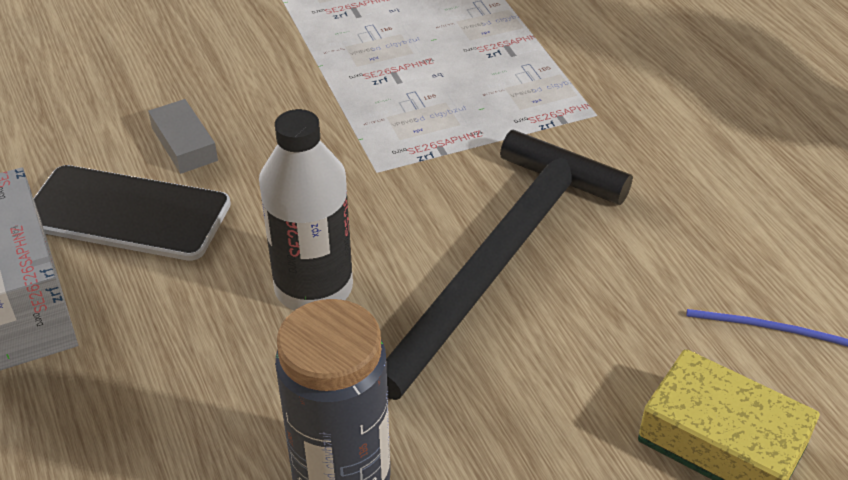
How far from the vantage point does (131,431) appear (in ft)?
2.54

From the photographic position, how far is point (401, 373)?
0.78m

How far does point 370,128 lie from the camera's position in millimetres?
1004

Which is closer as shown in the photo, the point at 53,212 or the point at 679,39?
the point at 53,212

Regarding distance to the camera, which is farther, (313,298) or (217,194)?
(217,194)

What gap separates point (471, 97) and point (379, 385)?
44.2cm

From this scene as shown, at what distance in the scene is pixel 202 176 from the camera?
96.0cm

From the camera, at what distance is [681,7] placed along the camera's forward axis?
1139 millimetres

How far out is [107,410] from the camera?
787 millimetres

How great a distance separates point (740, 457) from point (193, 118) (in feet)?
1.77

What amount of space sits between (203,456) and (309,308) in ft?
0.54

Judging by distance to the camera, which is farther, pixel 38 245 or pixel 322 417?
pixel 38 245

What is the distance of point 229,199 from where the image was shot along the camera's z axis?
92.9cm

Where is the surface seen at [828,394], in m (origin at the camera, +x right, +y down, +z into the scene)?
(0.284, 0.108, 0.796)

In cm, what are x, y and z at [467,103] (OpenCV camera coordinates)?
(3.9, -12.4, 102.9)

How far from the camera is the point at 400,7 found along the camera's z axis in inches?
44.88

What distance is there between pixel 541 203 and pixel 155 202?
0.31 meters
